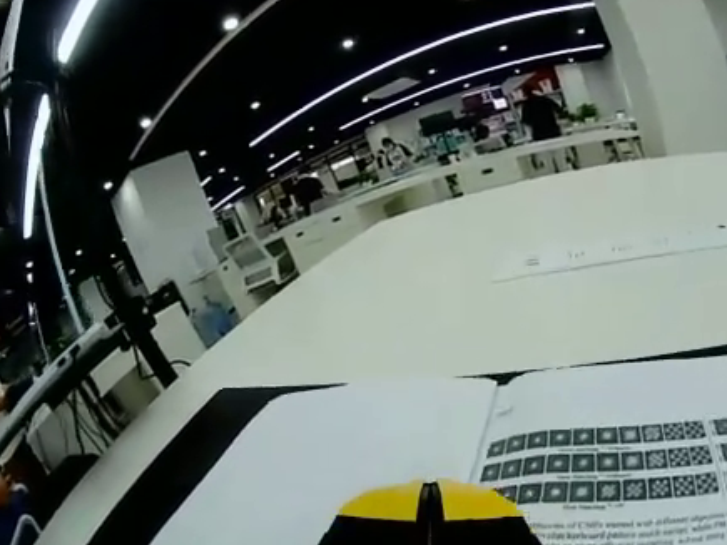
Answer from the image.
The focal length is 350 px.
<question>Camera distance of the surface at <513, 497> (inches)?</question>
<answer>3.7 inches</answer>
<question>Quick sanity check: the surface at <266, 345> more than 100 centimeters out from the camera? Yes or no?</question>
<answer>no</answer>
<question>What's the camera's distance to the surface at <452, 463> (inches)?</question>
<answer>4.9 inches</answer>
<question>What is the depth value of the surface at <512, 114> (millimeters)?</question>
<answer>4220 millimeters</answer>
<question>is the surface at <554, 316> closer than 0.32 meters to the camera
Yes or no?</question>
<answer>yes</answer>
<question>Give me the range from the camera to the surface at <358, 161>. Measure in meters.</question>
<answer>5.760 meters</answer>
